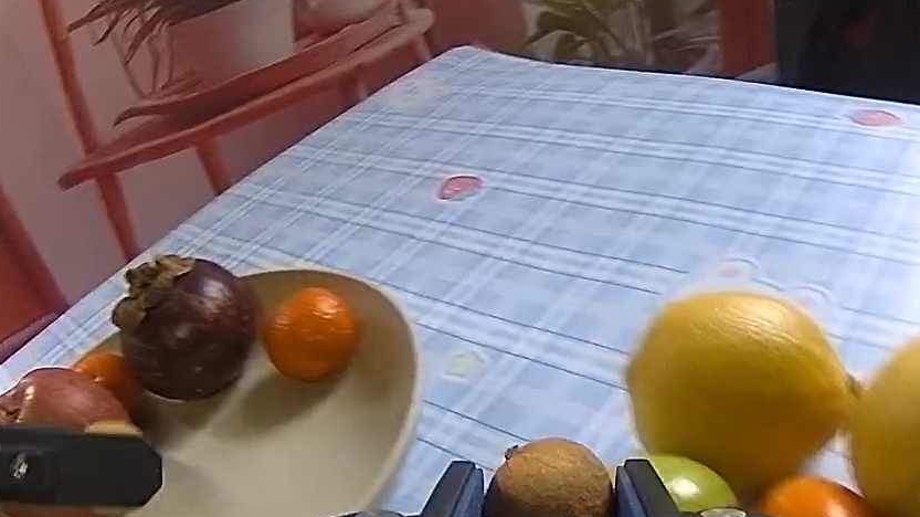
Query: width of the small orange seen at (313, 333)?
Result: Something like 3.9 cm.
Query: Depth estimate for the small orange seen at (313, 333), please.
Result: It's 31.1 cm away.
